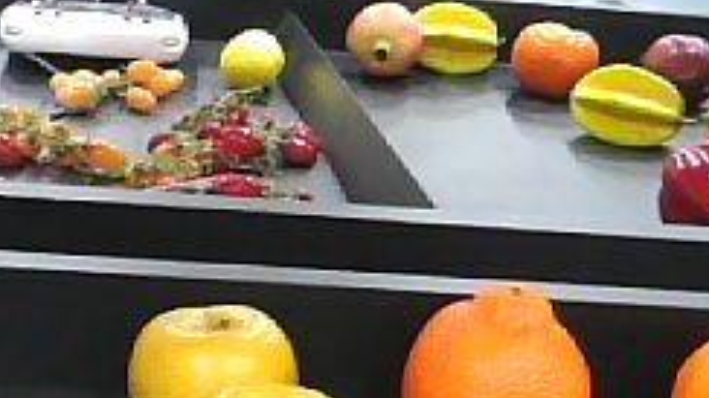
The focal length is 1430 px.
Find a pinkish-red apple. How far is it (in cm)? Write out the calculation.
Location: (382, 36)
Opposite edges: (347, 39), (422, 39)
Size in the image = 422 - 347 = 75 px
True size ≈ 7.5 cm
Distance from the camera = focal length × true size / size in the image = 1430 × 7.5 / 75 = 143.0 cm
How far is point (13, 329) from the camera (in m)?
0.75
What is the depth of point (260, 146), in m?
1.13
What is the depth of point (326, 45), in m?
1.50
